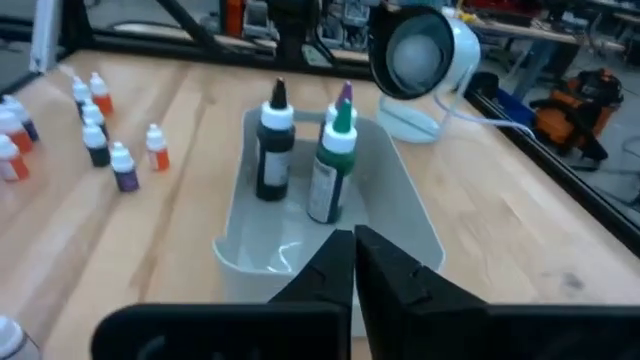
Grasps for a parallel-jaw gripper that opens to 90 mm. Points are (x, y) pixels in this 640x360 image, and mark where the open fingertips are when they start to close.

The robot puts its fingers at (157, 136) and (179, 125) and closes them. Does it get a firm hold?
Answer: No

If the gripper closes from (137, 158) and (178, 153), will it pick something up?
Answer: Yes

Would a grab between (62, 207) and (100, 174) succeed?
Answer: No

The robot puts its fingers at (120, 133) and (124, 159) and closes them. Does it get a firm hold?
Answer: No

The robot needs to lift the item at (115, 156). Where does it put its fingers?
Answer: [[101, 179], [147, 170]]

